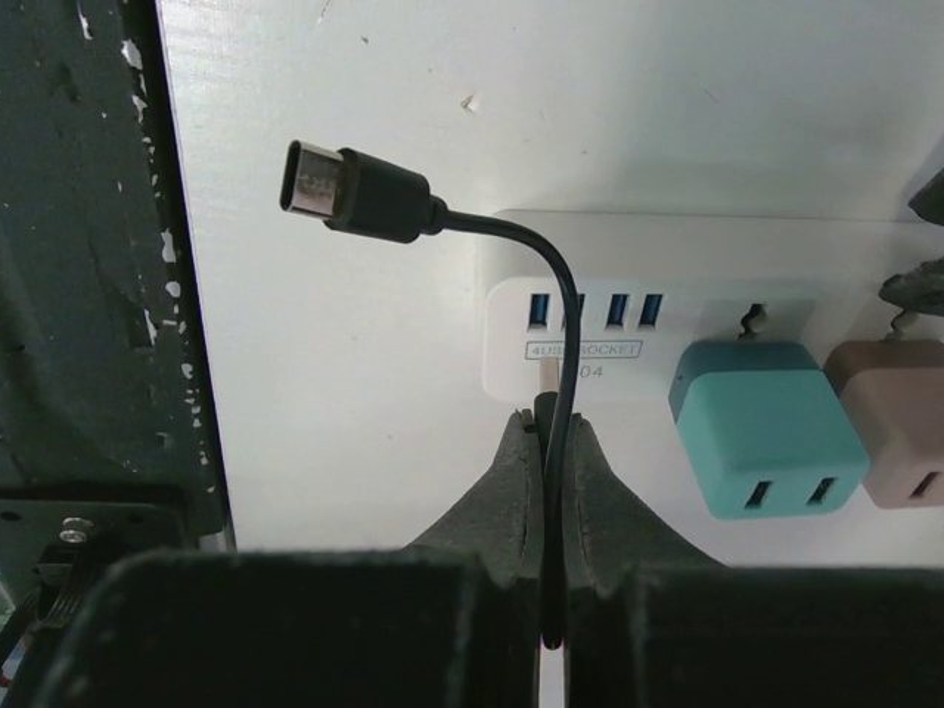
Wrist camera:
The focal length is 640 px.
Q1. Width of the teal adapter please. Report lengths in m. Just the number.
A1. 0.044

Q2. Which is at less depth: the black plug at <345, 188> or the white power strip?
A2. black plug

